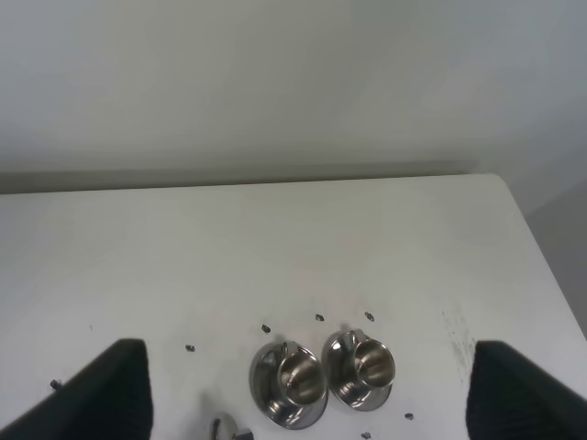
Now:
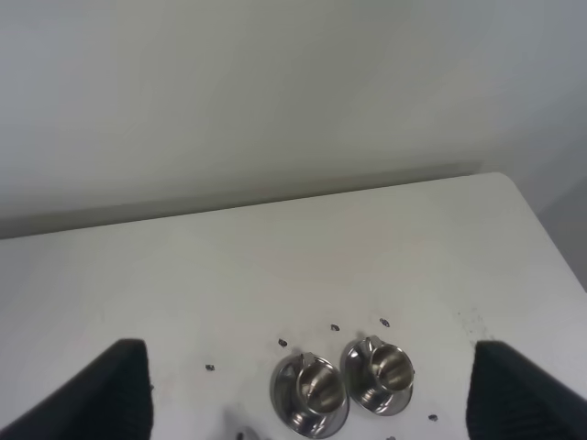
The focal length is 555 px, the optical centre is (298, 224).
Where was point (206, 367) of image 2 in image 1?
[186, 347]
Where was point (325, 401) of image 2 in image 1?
[303, 392]
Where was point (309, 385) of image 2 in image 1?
[289, 374]
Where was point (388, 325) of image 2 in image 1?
[372, 319]
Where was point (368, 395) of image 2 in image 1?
[346, 388]
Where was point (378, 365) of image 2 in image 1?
[360, 359]
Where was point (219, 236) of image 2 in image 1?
[209, 213]
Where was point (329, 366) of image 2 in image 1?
[312, 357]
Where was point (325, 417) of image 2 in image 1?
[302, 408]
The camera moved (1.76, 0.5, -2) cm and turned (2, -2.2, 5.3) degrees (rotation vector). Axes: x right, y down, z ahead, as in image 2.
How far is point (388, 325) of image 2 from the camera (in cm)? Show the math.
In image 1: (372, 319)
Lens distortion: small
Without the rotation = (372, 319) rotated by (-2, 2.2, -5.3) degrees = (404, 331)
Disparity in x = 404 − 388 = 16 px
Pixels from centre = 404 − 298 = 106 px
Depth = (focal length × move right − pixels from centre × move ahead) ÷ disparity = (555 × 1.76 − 106 × (-2)) ÷ 16 = (976.8 − (-212)) ÷ 16 = 1188.8 ÷ 16 = 74.3 cm
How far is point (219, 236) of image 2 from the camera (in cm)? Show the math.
In image 1: (209, 213)
Lens distortion: small
Without the rotation = (209, 213) rotated by (-2, 2.2, -5.3) degrees = (231, 240)
Disparity in x = 231 − 219 = 12 px
Pixels from centre = 231 − 298 = -67 px
Depth = (focal length × move right − pixels from centre × move ahead) ÷ disparity = (555 × 1.76 − (-67) × (-2)) ÷ 12 = (976.8 − 134) ÷ 12 = 842.8 ÷ 12 = 70.2 cm
